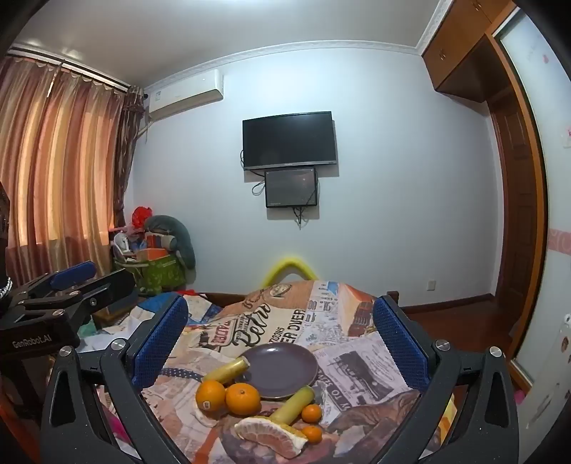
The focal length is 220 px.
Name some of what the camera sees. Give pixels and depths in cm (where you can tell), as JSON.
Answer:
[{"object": "empty dark purple plate", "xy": [280, 371], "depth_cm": 44.0}, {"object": "peeled pomelo wedge", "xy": [271, 437]}]

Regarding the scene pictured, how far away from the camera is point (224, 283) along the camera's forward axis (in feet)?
6.262

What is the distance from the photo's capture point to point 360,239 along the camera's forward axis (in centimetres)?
165.3

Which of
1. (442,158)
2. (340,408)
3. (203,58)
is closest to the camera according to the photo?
(340,408)

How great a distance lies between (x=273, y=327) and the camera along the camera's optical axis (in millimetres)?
672

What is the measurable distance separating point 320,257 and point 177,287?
4.358ft

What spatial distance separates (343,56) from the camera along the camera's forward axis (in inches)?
57.32

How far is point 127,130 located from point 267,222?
180.3 centimetres

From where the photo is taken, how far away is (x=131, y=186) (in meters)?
1.999

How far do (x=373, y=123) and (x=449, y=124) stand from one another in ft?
2.628

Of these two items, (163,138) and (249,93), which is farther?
(163,138)

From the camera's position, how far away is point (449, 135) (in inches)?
53.89

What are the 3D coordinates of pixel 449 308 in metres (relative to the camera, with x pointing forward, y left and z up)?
(1.537, -1.609, -0.677)

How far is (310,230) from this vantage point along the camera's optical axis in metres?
1.719

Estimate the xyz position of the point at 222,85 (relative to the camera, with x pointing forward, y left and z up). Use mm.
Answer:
(1656, 529, 1414)

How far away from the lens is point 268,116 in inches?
62.63

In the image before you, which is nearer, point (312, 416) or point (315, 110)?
point (312, 416)

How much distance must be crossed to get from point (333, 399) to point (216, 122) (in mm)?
2078
